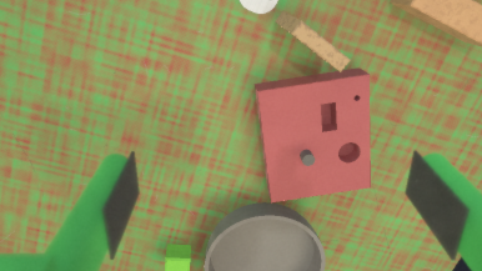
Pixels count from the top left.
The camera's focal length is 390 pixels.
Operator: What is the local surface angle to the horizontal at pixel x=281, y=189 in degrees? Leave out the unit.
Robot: 0
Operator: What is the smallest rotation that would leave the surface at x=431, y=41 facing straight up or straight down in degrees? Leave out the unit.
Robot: 0
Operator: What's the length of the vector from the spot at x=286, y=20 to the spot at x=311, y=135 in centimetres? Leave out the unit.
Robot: 8
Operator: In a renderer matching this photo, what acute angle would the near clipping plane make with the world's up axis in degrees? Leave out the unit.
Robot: 67
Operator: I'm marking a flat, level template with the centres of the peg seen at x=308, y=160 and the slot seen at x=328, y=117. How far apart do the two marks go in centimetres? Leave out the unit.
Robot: 3
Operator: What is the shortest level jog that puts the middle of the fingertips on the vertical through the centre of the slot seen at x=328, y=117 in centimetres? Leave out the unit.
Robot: 7
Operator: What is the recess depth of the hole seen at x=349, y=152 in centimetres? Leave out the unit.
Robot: 1
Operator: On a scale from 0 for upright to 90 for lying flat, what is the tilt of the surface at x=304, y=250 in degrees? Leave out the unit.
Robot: 90
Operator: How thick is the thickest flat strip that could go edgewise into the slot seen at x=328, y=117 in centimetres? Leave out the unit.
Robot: 1
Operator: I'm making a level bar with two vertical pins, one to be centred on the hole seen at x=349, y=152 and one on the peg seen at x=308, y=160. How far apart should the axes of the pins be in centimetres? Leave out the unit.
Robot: 3
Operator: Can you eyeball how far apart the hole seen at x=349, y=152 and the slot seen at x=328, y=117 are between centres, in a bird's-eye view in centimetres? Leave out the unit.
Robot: 3
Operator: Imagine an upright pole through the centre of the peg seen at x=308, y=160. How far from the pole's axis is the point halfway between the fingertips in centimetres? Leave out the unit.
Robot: 8
